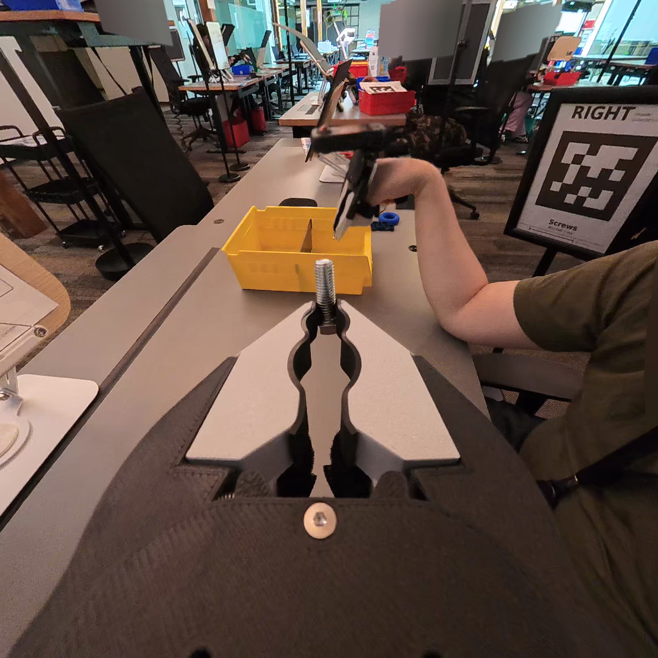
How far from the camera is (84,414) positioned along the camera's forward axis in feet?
1.34

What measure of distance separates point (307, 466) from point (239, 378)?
12.14 inches

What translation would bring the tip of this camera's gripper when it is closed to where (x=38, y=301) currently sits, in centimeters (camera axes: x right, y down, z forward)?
(-36.0, -1.9, 18.9)

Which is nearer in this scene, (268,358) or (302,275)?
(268,358)

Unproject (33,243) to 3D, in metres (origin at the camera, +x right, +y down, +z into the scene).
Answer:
(-2.360, -0.681, 2.206)

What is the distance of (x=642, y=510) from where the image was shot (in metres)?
0.28

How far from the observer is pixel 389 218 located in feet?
3.00

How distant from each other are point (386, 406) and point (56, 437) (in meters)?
0.51

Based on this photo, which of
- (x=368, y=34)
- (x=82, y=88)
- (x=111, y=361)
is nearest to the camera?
(x=111, y=361)

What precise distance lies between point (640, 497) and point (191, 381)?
0.57 meters

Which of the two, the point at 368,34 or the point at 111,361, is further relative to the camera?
the point at 368,34

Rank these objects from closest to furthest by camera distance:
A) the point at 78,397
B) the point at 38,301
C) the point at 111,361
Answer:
the point at 38,301, the point at 78,397, the point at 111,361

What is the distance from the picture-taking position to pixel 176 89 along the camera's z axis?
3608 mm

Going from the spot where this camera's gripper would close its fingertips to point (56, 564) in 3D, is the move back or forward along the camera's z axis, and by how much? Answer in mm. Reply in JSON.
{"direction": "forward", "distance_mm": 135}

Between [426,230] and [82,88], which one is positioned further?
[82,88]

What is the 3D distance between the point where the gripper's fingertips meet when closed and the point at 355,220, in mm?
404

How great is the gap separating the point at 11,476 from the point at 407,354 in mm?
520

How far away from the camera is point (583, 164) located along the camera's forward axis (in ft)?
1.88

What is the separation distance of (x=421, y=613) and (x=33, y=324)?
474mm

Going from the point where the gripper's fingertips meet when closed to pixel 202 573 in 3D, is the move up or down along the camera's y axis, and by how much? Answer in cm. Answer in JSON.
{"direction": "down", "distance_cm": 5.3}

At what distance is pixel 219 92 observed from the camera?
11.154 ft

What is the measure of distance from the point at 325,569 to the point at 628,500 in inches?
16.52

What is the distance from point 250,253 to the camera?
53.1 centimetres

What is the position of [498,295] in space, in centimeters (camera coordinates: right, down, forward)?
(25.3, -5.0, 41.3)

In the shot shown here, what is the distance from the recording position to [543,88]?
303.8 centimetres

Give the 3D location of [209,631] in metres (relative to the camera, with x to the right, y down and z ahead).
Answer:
(-0.017, 0.043, 0.039)

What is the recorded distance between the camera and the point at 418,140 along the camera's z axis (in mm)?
1738
